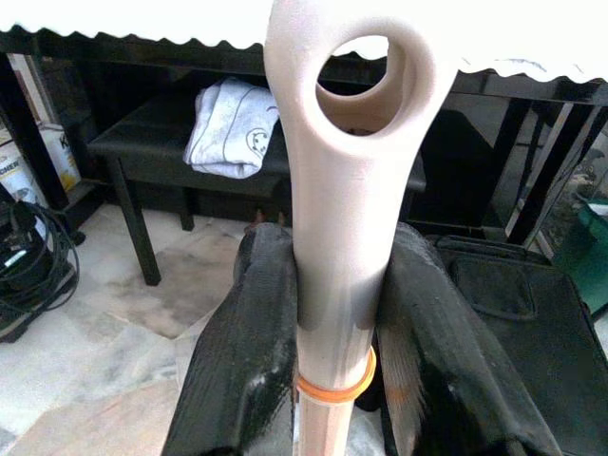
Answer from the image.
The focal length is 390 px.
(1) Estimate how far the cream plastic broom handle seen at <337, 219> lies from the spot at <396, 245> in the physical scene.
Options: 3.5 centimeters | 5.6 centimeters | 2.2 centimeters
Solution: 2.2 centimeters
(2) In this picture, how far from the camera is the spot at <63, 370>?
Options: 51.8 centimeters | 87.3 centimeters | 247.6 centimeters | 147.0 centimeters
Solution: 87.3 centimeters
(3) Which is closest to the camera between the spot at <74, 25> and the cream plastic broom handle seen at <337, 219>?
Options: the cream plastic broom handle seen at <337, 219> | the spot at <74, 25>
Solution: the cream plastic broom handle seen at <337, 219>
